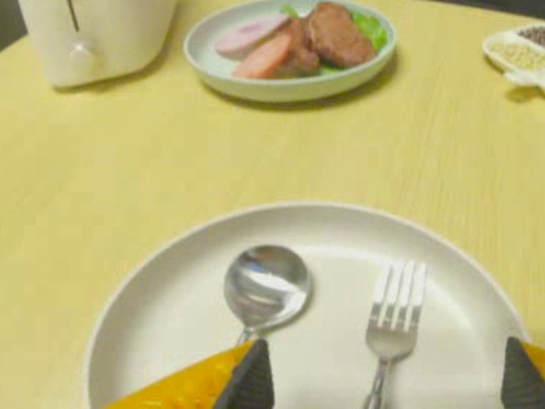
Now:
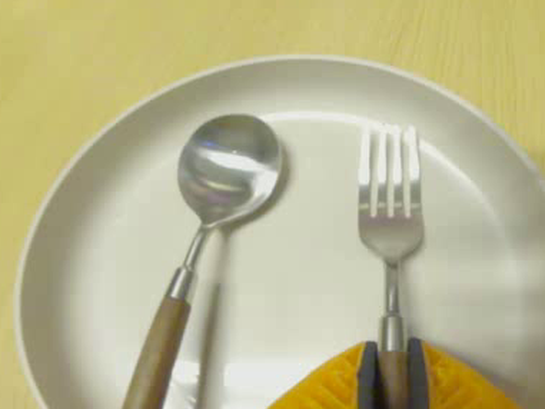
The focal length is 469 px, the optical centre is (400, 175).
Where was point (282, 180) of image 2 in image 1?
[309, 299]
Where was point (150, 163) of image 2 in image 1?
[199, 276]
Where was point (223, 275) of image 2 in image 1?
hidden
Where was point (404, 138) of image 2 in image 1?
[412, 269]
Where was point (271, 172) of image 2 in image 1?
[301, 292]
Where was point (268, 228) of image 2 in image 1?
[295, 333]
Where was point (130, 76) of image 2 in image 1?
[174, 196]
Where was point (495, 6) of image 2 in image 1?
[484, 155]
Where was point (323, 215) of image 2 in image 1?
[339, 326]
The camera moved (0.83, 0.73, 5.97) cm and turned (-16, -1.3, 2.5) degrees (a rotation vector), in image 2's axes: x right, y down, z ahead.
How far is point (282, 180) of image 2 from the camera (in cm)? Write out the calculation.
Same point in image 1: (309, 299)
Lens distortion: too large to triangulate
Estimated depth ≈ 20.5 cm
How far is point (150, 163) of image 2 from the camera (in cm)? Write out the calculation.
Same point in image 1: (199, 276)
Lens distortion: too large to triangulate
Estimated depth ≈ 19.6 cm
